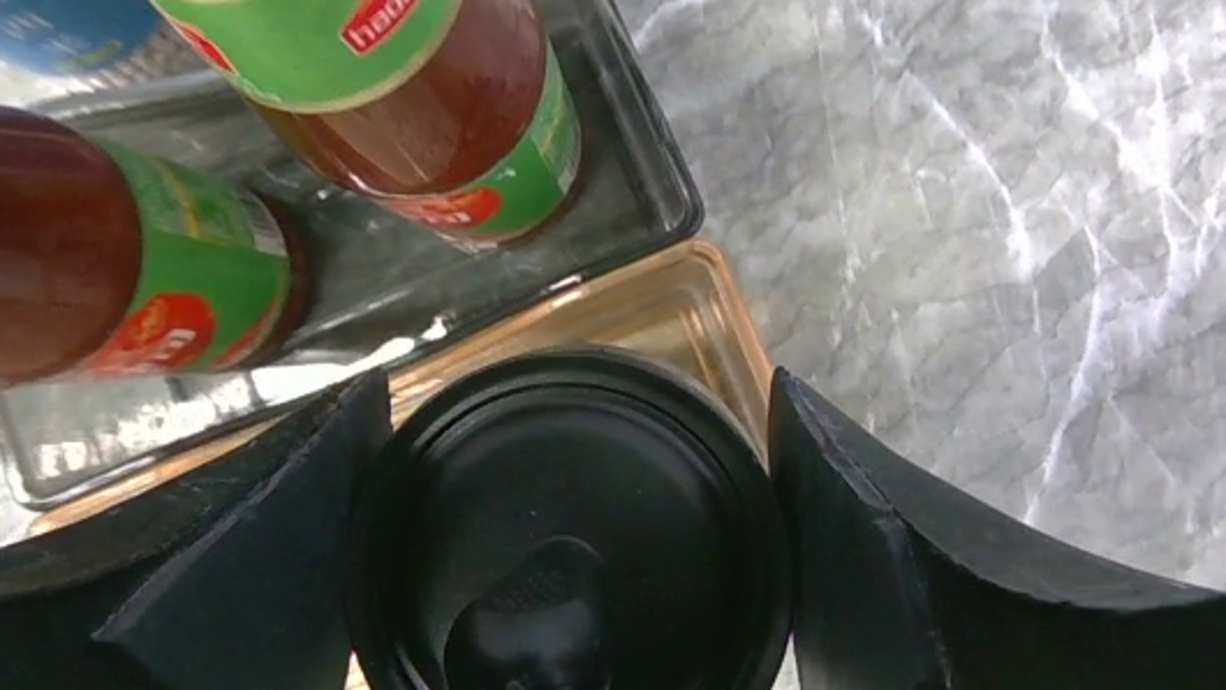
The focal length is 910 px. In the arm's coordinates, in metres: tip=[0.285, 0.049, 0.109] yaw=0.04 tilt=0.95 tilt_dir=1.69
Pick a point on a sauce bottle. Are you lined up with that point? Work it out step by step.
Sauce bottle: pixel (21, 246)
Spot straight below the gripper: (575, 400)
Error right in the image ≈ -0.089 m
Error up in the image ≈ 0.025 m
Image right, in the arm's axes = (cos(yaw), sin(yaw)) = (cos(0.04), sin(0.04)) = (0.999, 0.040)
Image up, in the arm's axes = (-sin(yaw), cos(yaw)) = (-0.040, 0.999)
Move = error right × image right + error up × image up = -0.089 × (0.999, 0.040) + 0.025 × (-0.040, 0.999) = (-0.090, 0.021) m
Goal = tip + move = (0.285, 0.049) + (-0.090, 0.021) = (0.195, 0.070) m
Length of the move = √((-0.090)² + 0.021²) = 0.092 m
Lined up (within 0.02 m)? 0.092 ≥ 0.02, so no
